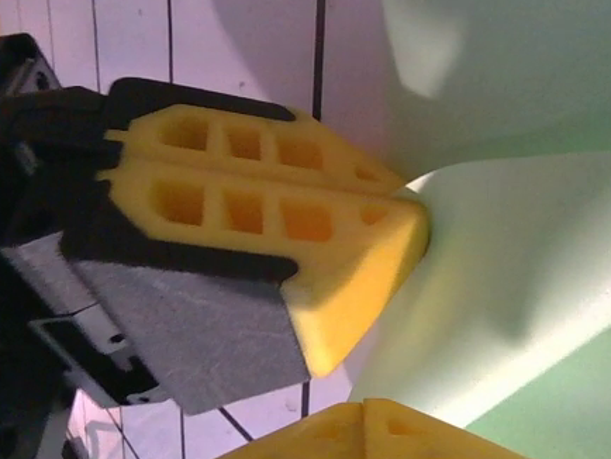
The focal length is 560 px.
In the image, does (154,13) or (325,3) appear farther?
(154,13)

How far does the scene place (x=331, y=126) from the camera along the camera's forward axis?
14.7 centimetres

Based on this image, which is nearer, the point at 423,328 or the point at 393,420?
the point at 393,420

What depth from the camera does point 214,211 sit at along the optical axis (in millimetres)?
102

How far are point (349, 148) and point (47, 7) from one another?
339mm

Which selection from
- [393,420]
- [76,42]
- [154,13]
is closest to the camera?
[393,420]

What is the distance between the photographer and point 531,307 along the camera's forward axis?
10.1cm

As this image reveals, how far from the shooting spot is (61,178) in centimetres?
10.6

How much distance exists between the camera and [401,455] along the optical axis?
0.071 meters

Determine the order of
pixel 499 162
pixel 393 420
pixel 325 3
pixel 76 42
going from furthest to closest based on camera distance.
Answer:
pixel 76 42, pixel 325 3, pixel 499 162, pixel 393 420

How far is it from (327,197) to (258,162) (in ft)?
0.052

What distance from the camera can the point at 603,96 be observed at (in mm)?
87

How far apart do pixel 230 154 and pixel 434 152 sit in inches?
1.73

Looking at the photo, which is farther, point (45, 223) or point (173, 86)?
point (173, 86)

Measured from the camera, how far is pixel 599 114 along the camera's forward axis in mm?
88

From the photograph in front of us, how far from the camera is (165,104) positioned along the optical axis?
0.121 meters

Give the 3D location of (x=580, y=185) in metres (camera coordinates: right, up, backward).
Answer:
(0.047, 0.008, -0.091)

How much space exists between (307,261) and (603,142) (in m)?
0.054

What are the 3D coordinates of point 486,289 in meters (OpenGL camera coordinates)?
(0.036, -0.012, -0.110)

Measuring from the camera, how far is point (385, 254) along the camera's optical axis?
109mm

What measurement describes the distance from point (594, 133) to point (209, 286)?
0.228ft

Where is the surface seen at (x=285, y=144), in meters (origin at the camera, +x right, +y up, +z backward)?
(-0.004, 0.019, -0.122)
